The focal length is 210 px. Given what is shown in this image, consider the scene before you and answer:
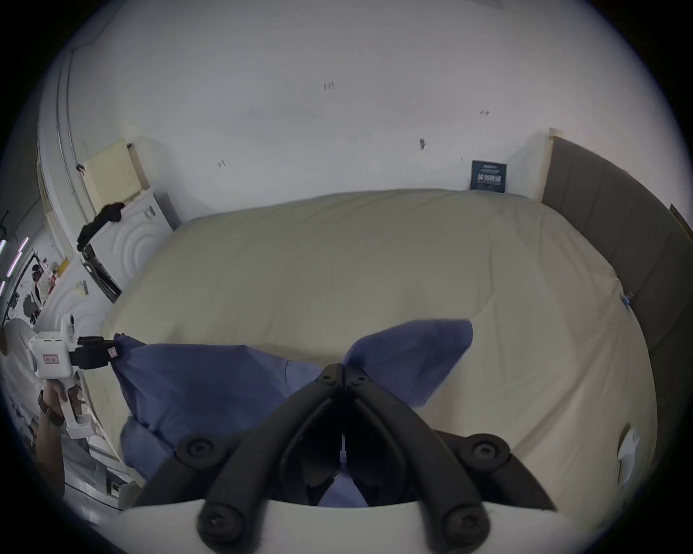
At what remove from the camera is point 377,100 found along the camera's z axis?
58.8 centimetres

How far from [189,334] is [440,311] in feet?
1.809

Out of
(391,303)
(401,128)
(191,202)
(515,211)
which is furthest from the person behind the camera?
(191,202)

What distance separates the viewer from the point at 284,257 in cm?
53.7

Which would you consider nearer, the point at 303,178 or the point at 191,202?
the point at 303,178

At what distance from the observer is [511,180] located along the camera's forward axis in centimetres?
66.9

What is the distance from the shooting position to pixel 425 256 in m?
0.449

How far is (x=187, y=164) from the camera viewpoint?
33.57 inches

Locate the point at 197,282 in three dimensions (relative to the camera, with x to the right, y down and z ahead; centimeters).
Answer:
(-46.5, 1.5, 53.4)

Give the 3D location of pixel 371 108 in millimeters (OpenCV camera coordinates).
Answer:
(95, -656, 616)

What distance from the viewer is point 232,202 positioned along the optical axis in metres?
1.008

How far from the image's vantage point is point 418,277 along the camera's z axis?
407 millimetres

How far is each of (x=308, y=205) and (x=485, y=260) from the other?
0.661m

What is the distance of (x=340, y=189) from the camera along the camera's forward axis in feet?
2.902

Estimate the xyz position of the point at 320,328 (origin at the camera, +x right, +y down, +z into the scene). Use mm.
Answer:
(-47, 92, 358)

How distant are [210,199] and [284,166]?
570 millimetres

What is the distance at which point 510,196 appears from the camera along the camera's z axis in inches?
25.30

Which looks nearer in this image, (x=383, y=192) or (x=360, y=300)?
(x=360, y=300)

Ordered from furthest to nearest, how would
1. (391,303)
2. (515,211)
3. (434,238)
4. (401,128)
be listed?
(401,128) → (515,211) → (434,238) → (391,303)

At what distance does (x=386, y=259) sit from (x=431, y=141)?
0.603 meters

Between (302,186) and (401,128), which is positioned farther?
(302,186)

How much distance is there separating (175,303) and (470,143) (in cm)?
122.1

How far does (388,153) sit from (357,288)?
0.644m
